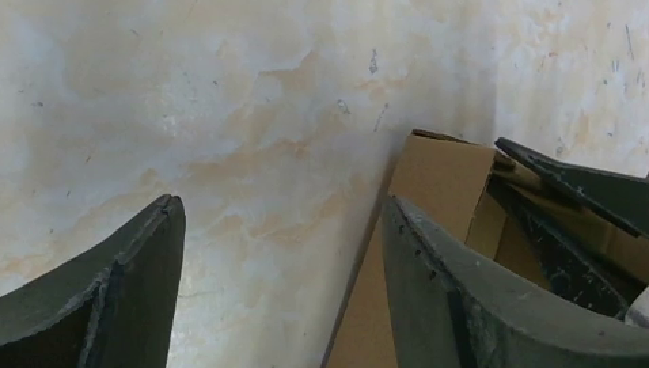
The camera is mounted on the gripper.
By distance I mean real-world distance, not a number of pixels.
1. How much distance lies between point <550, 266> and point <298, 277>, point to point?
0.093 meters
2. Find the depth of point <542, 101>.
0.331 meters
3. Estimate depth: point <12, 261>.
0.169 meters
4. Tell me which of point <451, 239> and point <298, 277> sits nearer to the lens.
point <451, 239>
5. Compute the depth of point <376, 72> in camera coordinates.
0.251 meters
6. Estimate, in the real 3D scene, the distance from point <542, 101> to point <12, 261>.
0.276 meters
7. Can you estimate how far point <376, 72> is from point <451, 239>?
0.147 meters
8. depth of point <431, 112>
0.275 meters
